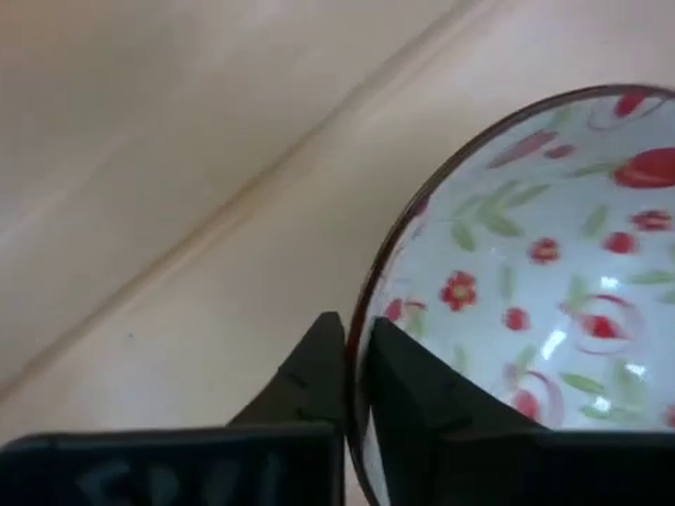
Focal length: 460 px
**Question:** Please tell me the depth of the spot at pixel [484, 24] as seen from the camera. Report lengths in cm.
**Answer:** 13.3

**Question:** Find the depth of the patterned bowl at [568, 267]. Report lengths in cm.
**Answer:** 13.2

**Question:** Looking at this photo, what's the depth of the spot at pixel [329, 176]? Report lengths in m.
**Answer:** 0.135

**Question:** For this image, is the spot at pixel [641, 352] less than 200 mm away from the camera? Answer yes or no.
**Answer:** yes

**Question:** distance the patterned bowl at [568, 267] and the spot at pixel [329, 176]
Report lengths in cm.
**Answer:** 7.4

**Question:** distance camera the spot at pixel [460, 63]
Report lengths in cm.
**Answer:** 13.5

